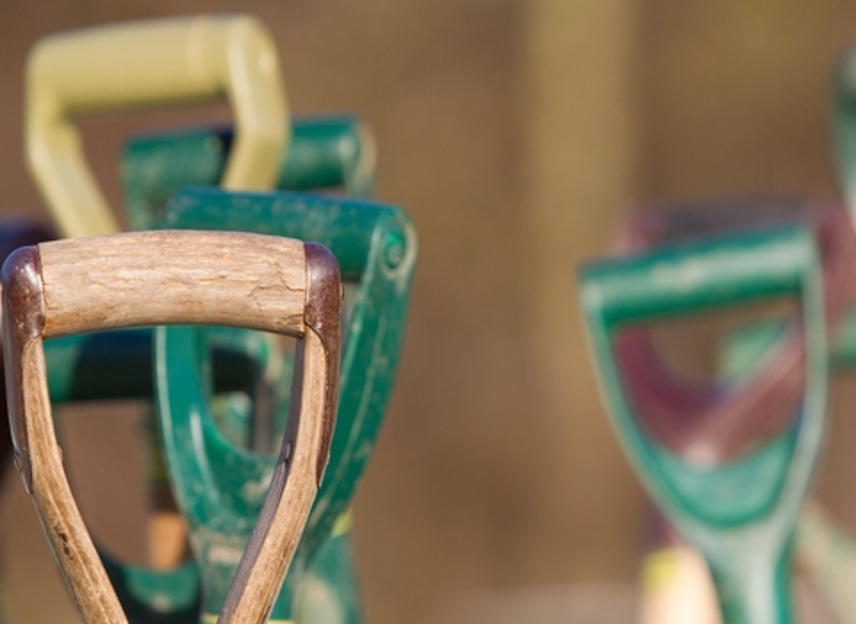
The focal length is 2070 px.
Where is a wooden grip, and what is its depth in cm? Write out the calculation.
Pixel: (175, 280)
Edge pixels: (43, 284), (304, 280)
Span in pixels = √((304 − 43)² + (284 − 280)²) = 261 px
Real span ≈ 8.7 cm
Depth = focal length × real span ÷ span in pixels = 2070 × 8.7 ÷ 261 = 69.0 cm
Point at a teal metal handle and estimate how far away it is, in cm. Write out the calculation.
Pixel: (211, 156)
Edge pixels: (122, 175), (375, 150)
Span in pixels = √((375 − 122)² + (175 − 150)²) = 254 px
Real span ≈ 12.0 cm
Depth = focal length × real span ÷ span in pixels = 2070 × 12.0 ÷ 254 = 97.8 cm
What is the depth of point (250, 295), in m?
0.690
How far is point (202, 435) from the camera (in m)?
0.783
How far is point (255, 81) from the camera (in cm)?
91.6
